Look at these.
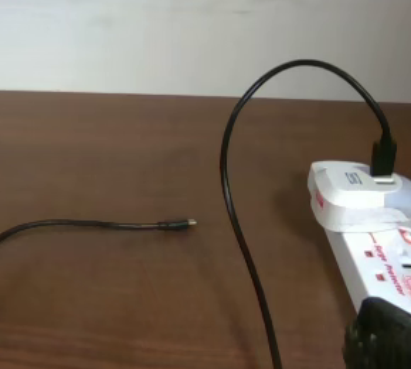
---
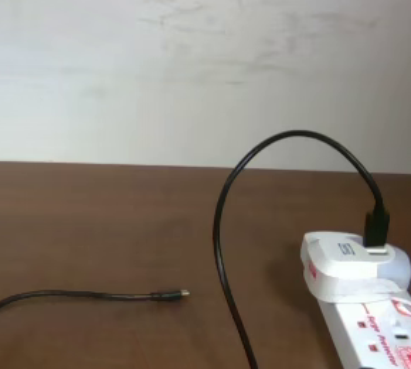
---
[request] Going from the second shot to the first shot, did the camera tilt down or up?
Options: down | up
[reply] down
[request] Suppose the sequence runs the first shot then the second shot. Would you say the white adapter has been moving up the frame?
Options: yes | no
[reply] no
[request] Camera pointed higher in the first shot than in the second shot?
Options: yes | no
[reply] no
